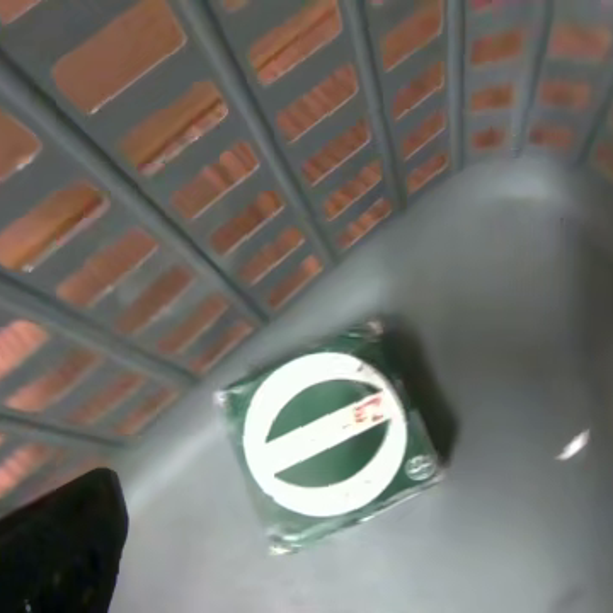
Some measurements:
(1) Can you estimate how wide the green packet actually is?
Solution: roughly 0.065 meters
